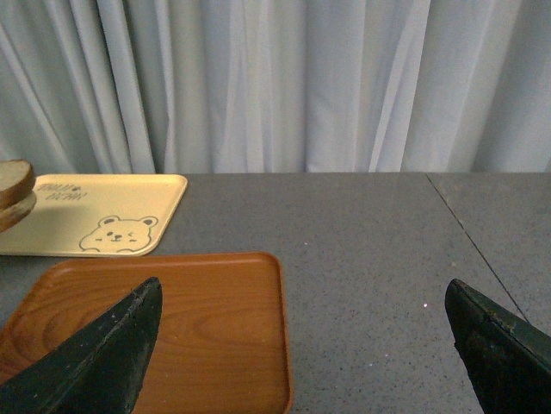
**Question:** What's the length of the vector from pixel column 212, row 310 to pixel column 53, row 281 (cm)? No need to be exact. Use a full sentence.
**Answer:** From pixel column 212, row 310 to pixel column 53, row 281 it is 22 cm.

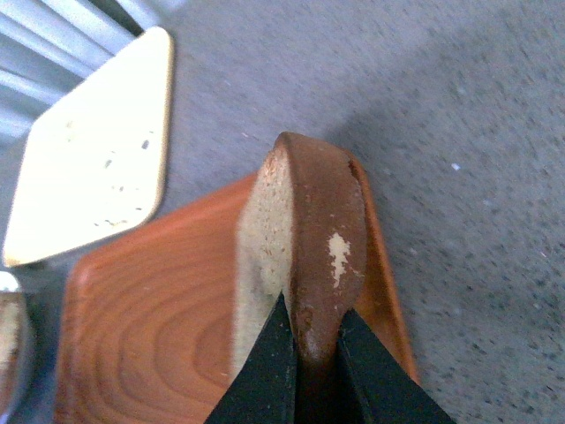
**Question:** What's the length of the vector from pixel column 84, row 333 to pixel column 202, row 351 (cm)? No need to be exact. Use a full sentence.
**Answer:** From pixel column 84, row 333 to pixel column 202, row 351 it is 16 cm.

